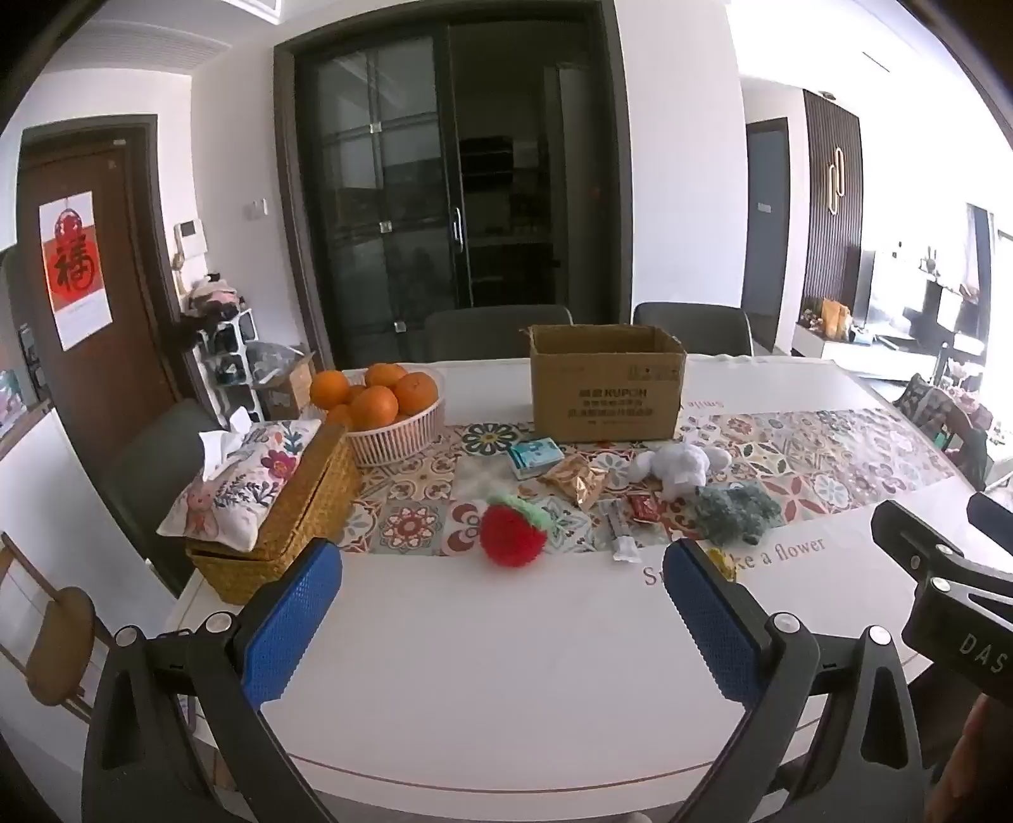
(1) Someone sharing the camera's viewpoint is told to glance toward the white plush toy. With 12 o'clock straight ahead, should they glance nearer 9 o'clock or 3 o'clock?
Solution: 3 o'clock
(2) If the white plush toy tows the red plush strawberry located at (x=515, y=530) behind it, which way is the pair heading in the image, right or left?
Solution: Right
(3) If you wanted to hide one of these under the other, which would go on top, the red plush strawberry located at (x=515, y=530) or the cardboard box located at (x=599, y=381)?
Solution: The cardboard box
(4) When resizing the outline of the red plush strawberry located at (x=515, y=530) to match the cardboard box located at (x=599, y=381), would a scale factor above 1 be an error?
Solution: No
